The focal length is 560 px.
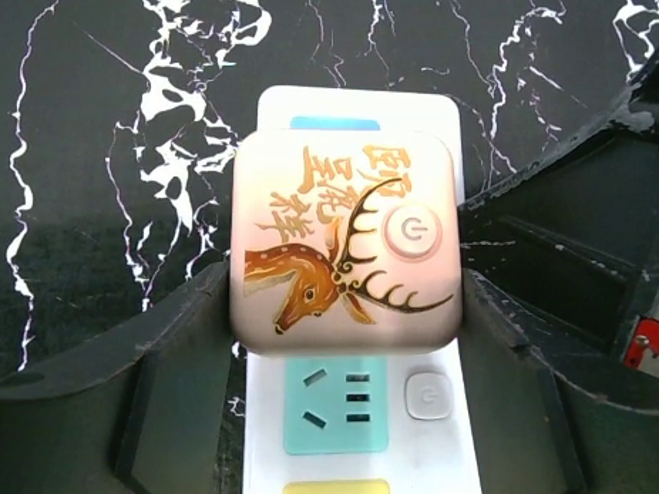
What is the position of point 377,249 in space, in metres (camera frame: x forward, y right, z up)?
(0.132, 0.012, -0.001)

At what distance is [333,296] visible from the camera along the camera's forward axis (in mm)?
130

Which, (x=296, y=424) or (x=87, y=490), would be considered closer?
(x=87, y=490)

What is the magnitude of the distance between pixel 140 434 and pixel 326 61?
20.2cm

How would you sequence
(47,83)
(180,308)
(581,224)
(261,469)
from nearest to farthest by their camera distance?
(180,308)
(581,224)
(261,469)
(47,83)

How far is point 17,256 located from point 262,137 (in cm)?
14.2

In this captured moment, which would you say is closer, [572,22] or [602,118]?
[602,118]

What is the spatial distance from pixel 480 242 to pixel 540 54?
0.445ft

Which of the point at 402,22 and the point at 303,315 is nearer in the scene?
the point at 303,315

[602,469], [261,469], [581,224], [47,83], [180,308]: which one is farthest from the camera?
[47,83]

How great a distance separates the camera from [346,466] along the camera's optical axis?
7.21 inches

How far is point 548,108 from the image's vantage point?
0.249 meters

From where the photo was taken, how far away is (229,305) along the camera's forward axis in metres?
0.134

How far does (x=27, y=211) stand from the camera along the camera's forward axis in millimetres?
229

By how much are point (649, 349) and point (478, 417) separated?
0.134 ft

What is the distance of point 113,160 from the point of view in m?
0.235

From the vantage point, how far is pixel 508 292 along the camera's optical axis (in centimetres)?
16.3

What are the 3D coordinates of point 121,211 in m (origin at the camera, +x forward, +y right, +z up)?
(0.230, -0.085, 0.015)

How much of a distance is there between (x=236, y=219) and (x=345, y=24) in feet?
0.520

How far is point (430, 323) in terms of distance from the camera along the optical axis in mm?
131

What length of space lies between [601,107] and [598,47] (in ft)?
0.107

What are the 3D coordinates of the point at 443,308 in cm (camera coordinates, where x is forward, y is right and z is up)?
(13.2, 2.7, -1.4)

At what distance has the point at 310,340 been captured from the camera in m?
0.130
